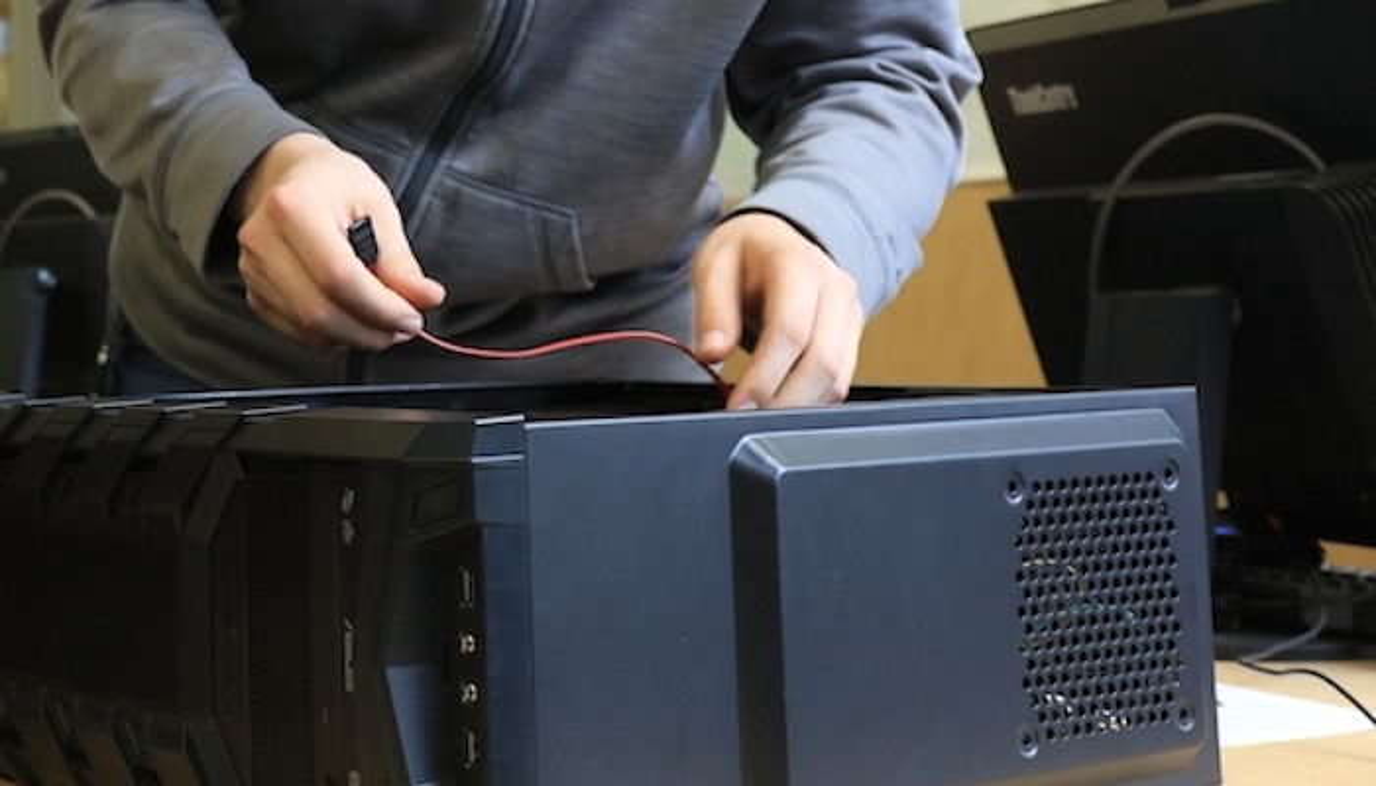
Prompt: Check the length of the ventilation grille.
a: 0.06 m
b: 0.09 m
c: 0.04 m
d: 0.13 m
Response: d

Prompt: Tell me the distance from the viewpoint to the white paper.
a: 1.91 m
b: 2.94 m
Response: a

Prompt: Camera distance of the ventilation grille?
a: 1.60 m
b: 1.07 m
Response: a

